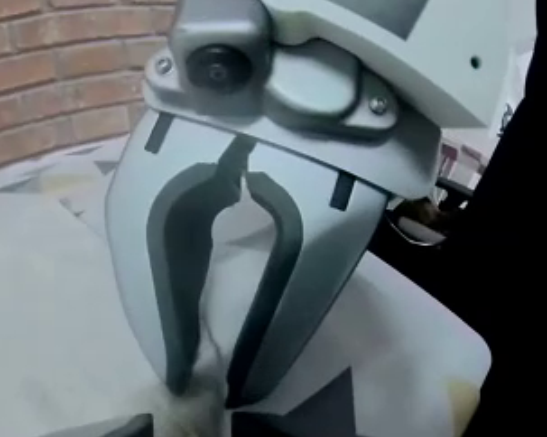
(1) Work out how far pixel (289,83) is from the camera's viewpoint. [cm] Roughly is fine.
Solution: Roughly 10 cm from the viewpoint.
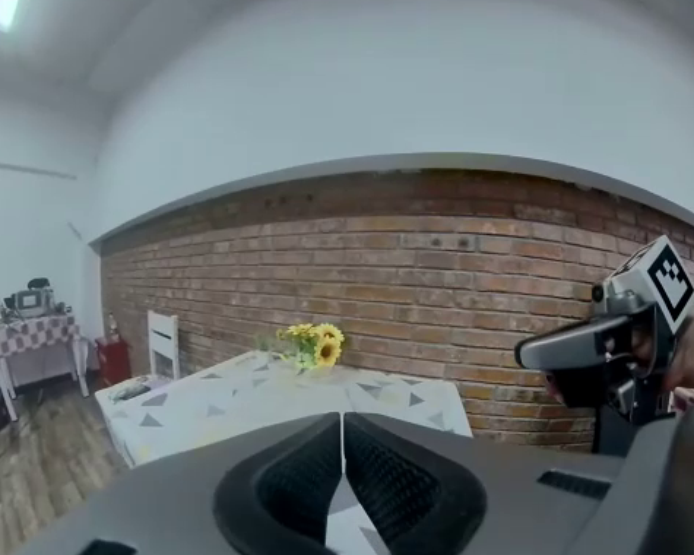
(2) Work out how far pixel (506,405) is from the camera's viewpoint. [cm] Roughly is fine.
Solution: Roughly 57 cm from the viewpoint.
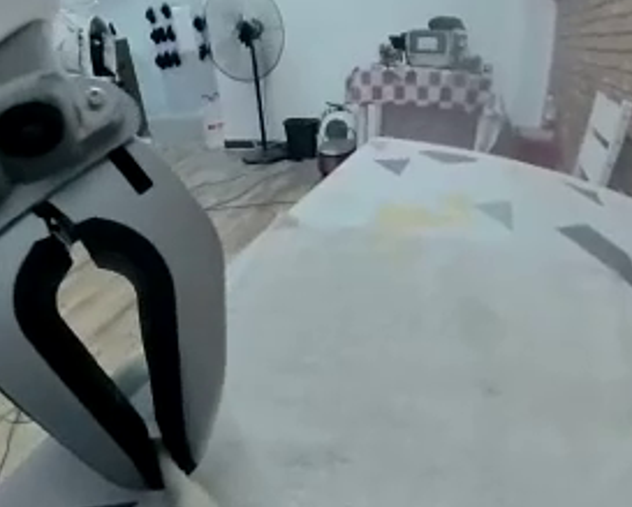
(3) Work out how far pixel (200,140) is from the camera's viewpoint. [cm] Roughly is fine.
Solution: Roughly 369 cm from the viewpoint.
